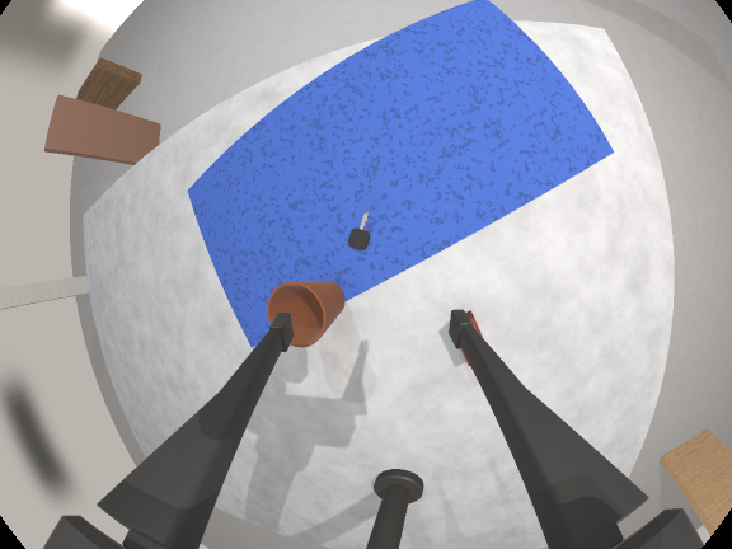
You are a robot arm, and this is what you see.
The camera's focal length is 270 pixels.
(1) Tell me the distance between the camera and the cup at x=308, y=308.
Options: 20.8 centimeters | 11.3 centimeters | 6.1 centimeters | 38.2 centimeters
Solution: 38.2 centimeters
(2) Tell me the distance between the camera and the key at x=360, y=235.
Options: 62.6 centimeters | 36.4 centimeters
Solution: 36.4 centimeters
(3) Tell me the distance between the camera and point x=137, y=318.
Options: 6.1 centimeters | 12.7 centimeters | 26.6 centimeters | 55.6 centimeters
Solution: 55.6 centimeters
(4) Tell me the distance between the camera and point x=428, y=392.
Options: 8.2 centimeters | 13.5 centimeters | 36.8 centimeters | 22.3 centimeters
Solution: 36.8 centimeters
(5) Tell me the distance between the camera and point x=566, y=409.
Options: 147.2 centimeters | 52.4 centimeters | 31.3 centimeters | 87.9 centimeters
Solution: 31.3 centimeters
